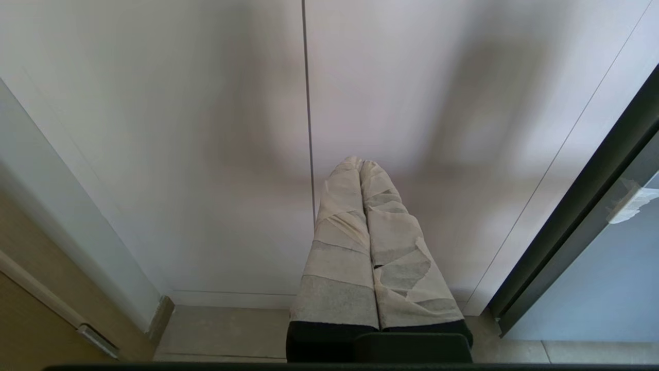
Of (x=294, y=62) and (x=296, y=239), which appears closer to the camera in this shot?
(x=294, y=62)

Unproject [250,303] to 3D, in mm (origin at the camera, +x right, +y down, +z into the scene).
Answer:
(-255, 374, 1057)

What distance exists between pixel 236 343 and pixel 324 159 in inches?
28.71

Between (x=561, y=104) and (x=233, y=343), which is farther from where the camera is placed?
(x=233, y=343)

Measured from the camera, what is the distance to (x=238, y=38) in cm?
47.8

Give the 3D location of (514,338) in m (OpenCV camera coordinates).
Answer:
(0.574, 0.482, 1.045)

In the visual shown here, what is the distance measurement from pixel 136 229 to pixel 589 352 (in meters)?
1.35

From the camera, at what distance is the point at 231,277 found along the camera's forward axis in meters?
0.94

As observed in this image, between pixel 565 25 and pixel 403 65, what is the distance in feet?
0.72

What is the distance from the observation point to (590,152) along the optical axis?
2.025 ft

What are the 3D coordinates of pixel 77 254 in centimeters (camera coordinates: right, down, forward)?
(-50.2, 13.8, 65.7)

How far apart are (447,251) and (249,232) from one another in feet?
1.61

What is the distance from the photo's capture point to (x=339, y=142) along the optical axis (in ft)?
2.00

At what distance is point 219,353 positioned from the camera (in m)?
1.02

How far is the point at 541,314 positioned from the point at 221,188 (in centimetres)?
90.5

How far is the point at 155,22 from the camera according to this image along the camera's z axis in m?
0.46

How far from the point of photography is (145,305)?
91.4 cm

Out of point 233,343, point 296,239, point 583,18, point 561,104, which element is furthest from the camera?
point 233,343

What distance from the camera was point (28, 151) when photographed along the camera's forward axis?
0.55 m

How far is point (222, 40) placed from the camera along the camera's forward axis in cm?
48.0

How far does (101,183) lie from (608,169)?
98.6 cm

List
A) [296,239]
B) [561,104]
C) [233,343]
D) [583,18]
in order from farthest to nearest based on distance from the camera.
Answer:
[233,343] > [296,239] > [561,104] > [583,18]

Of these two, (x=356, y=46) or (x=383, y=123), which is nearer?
(x=356, y=46)
